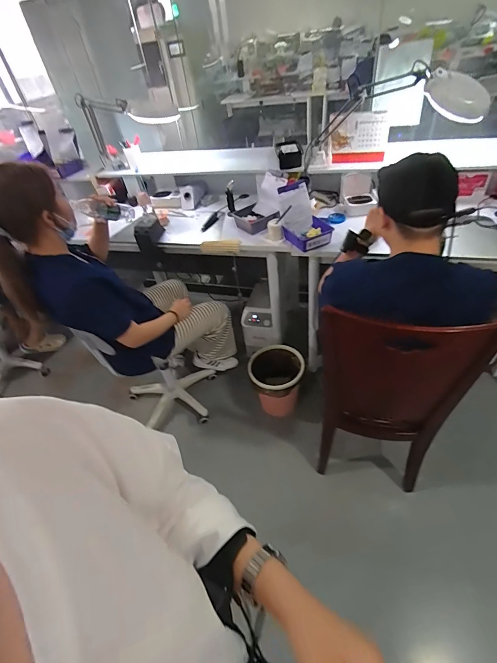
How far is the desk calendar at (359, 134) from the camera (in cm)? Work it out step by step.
Endpoints: (329, 138), (388, 137)
True size ≈ 26.3 cm
Apparent size = sqrt((388 - 329)^2 + (138 - 137)^2) = 59 px
Focal length ≈ 330 px
Distance from the camera = focal length * true size / apparent size = 330 * 26.3 / 59 = 147.1 cm
